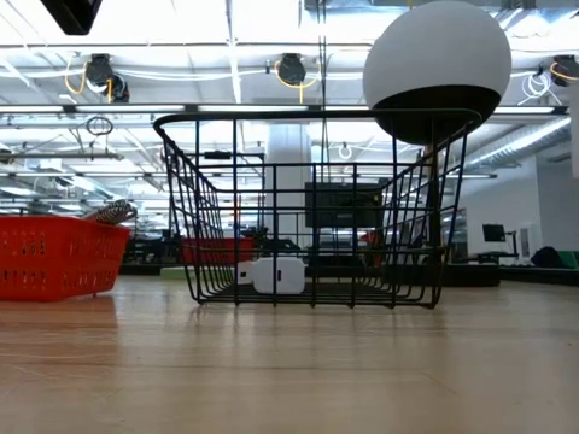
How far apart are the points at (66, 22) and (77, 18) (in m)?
0.010
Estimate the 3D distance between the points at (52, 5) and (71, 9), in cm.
1.2
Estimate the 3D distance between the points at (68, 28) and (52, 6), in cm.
1.7
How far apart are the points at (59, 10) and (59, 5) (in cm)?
0.4
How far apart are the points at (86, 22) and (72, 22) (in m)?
0.008
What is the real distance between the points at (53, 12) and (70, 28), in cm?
1.3
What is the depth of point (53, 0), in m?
0.236
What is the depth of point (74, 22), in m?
0.251
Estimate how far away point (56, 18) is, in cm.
25.0
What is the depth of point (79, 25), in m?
0.254
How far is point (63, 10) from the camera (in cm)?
24.3
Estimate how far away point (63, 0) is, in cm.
23.5
